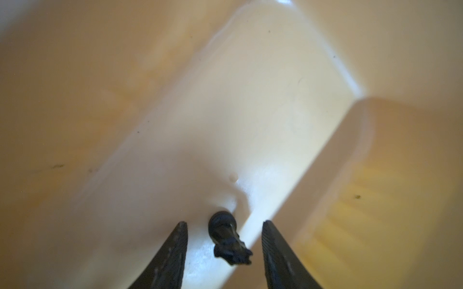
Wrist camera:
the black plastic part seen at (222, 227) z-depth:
9.6 centimeters
